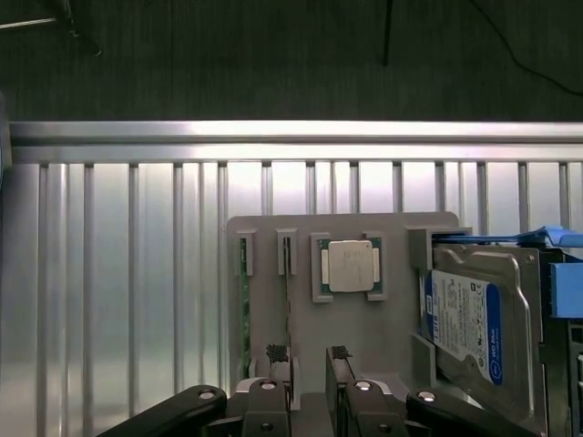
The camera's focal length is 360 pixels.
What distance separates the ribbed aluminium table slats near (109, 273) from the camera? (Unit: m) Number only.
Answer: 0.317
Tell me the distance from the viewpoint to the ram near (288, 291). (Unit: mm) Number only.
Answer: 307
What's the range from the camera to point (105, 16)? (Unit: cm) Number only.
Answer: 115.5
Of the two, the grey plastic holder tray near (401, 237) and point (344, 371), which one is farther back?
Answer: grey plastic holder tray near (401, 237)
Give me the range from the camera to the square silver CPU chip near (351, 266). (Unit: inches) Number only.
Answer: 11.9
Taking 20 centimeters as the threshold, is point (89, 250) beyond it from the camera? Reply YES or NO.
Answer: YES.
